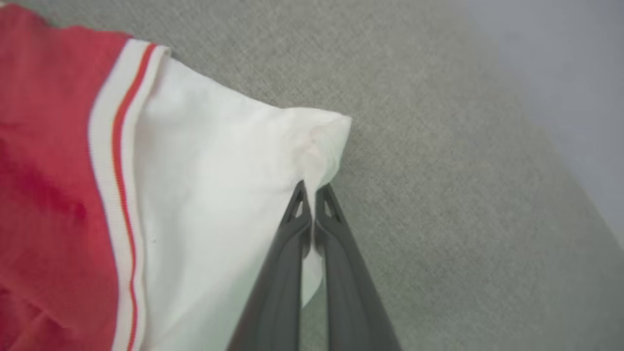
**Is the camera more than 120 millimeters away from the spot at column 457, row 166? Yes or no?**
yes

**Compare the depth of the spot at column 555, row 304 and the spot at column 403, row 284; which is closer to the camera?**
the spot at column 403, row 284

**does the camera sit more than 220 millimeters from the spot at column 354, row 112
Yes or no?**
no

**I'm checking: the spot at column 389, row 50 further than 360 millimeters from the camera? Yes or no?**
no

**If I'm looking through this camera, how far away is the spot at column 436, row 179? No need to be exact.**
about 148 millimeters

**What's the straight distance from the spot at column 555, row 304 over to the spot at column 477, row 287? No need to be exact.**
about 84 millimeters

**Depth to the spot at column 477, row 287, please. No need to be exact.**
about 152 millimeters

